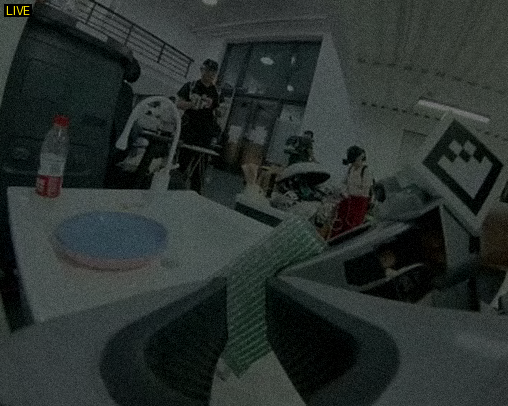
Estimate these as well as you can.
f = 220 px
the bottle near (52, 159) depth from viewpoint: 0.37 meters.
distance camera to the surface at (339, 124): 4.57 meters.
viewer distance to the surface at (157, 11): 4.55 meters.
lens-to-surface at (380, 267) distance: 0.13 meters.
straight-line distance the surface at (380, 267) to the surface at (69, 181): 0.98 meters.
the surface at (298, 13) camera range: 4.31 meters.
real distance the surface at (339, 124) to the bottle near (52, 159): 5.14 meters.
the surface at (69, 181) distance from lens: 0.68 meters.
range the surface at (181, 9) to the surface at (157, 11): 0.92 meters.
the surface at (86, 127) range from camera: 0.67 meters.
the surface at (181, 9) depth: 5.03 meters.
